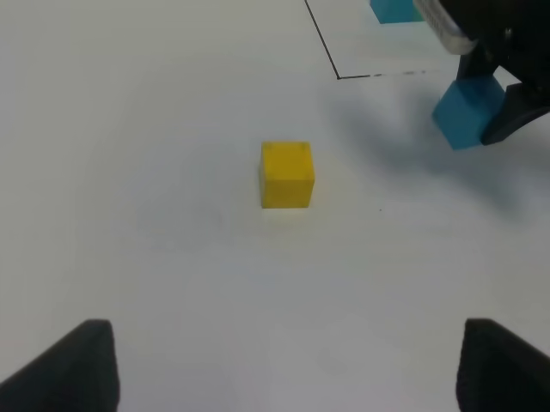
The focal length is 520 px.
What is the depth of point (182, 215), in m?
0.431
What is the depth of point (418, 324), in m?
0.388
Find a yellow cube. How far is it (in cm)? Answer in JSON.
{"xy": [287, 175], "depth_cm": 41.1}
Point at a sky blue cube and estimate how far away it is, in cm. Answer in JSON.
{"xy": [473, 100], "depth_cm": 40.2}
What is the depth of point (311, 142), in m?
0.491
